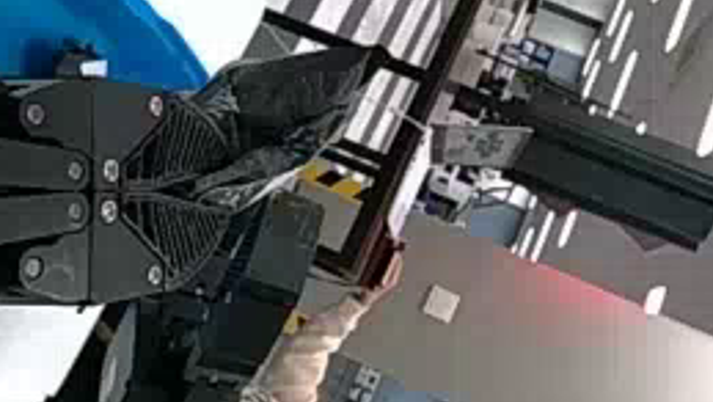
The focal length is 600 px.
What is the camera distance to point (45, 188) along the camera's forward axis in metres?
0.148

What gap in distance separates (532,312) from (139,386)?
2.454 meters

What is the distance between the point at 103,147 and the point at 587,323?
2.623m

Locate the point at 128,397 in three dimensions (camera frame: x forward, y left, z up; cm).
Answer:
(29.0, 10.5, -9.2)

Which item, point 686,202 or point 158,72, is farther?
point 686,202

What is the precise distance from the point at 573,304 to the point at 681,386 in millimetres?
549

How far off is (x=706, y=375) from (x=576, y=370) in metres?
0.540

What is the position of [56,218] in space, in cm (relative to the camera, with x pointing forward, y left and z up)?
(15.0, 7.1, -0.4)

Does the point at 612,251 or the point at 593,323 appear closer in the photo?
the point at 593,323

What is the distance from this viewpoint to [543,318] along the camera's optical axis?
253.9 centimetres

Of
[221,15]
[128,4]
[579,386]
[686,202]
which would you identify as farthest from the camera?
[579,386]

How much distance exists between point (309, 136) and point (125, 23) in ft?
1.199

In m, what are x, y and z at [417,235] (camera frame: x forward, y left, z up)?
(2.716, -0.283, -0.157)

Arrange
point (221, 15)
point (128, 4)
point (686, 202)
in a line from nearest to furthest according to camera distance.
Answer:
1. point (128, 4)
2. point (221, 15)
3. point (686, 202)

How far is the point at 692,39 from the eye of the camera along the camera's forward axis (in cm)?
609.7

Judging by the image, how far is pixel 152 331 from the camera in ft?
0.984

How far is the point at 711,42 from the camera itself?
5482 mm

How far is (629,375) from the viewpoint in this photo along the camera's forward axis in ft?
7.931

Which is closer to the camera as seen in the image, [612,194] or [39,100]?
[39,100]

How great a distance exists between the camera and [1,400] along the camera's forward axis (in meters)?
0.664

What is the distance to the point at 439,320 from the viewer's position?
2610mm

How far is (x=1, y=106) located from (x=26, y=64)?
390mm

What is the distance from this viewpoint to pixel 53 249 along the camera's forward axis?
0.152 metres
